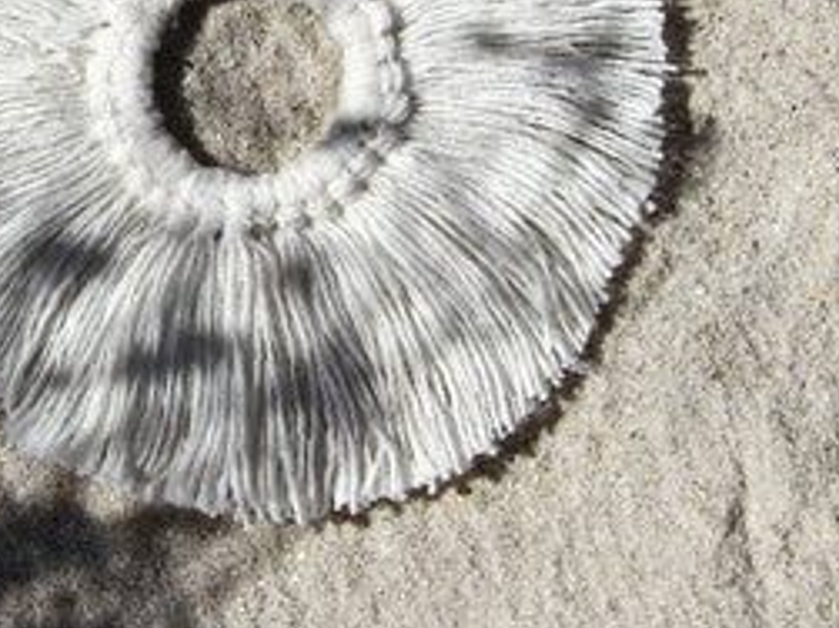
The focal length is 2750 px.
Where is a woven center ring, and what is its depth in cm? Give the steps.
Location: (315, 165)
Edges: (95, 111), (406, 68)
Span in pixels = sqrt((406 - 95)^2 + (111 - 68)^2) = 314 px
True span: about 4.3 cm
Distance = focal length * true span / span in pixels = 2750 * 4.3 / 314 = 37.7 cm
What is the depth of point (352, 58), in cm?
37.8
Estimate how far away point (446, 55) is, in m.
0.378
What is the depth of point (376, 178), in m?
0.377
